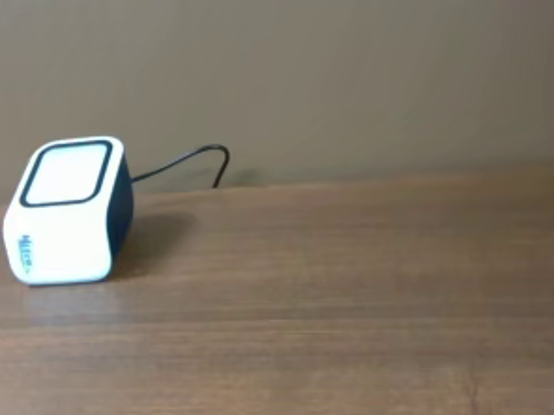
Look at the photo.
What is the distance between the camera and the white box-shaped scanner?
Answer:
0.488 m
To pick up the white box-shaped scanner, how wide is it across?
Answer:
0.101 m
